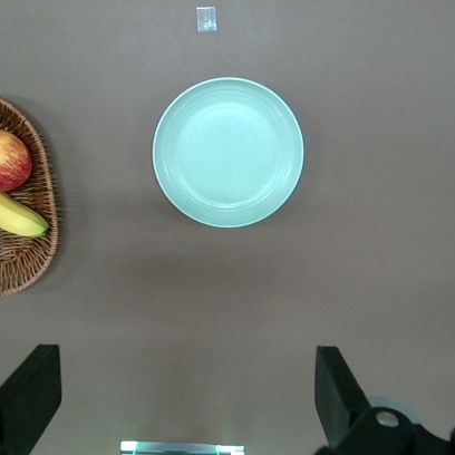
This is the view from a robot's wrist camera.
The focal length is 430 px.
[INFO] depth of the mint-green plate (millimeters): 584
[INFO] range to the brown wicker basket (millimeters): 603
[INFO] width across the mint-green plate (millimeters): 196
